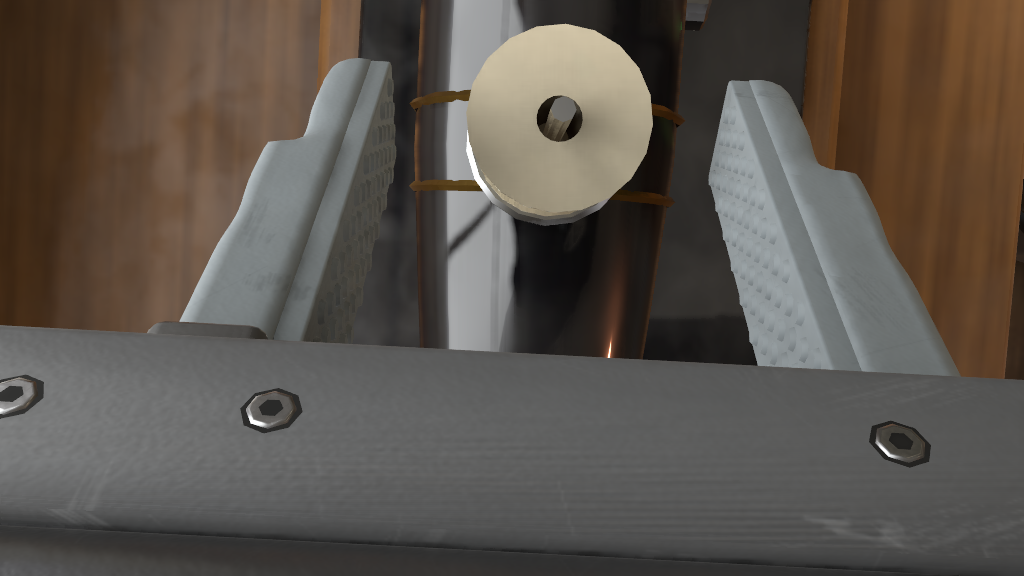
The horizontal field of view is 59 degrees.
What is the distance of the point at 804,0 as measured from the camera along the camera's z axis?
1.316 ft

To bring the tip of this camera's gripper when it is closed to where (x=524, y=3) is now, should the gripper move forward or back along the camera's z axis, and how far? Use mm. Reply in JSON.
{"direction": "forward", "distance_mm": 35}

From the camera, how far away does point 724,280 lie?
1.340ft

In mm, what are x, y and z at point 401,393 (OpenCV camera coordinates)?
(-9, 9, 75)

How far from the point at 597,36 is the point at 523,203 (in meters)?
0.031

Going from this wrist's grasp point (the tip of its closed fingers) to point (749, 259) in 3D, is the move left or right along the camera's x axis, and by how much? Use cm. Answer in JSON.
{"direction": "right", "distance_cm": 2.8}

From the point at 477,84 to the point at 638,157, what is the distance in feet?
0.099

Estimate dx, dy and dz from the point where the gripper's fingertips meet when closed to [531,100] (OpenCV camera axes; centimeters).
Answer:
(-0.4, -0.2, -0.6)

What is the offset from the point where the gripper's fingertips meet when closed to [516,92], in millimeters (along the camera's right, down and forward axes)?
(-7, -4, -6)

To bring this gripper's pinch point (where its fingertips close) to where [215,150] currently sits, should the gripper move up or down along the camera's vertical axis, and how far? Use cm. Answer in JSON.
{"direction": "up", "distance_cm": 4.1}

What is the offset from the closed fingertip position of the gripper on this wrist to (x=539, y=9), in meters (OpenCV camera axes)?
(-0.002, -0.031, 0.035)

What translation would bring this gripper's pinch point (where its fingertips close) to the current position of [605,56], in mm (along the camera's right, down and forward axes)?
(8, -10, -6)

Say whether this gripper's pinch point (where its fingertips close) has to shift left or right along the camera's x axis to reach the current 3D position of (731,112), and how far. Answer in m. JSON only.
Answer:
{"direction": "right", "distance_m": 0.028}

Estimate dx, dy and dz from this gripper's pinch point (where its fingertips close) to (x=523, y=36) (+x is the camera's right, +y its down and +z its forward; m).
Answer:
(-0.006, -0.013, -0.006)

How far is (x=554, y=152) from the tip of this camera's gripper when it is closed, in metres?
0.008

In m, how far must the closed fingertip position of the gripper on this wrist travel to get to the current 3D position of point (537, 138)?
0.008

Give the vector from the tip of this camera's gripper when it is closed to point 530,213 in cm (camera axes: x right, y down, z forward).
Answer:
(-0.4, 1.4, 3.3)

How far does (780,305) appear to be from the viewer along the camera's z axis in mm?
118

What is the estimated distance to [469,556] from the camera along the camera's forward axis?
63 mm
